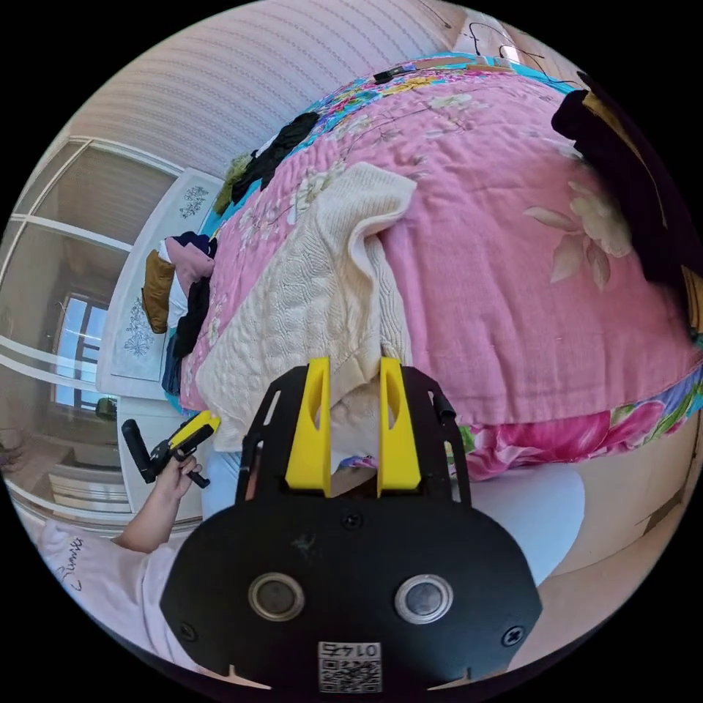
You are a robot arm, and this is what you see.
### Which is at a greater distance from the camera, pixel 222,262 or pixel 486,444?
pixel 222,262

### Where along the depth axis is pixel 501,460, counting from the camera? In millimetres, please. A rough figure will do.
134 millimetres

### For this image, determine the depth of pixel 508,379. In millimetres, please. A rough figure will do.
127 millimetres

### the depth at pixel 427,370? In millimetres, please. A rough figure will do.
161 millimetres

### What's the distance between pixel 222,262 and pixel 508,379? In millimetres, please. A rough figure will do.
744 millimetres

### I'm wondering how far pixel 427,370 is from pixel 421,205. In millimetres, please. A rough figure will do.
166 millimetres

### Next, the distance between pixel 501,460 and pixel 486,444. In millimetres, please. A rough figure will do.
21 millimetres

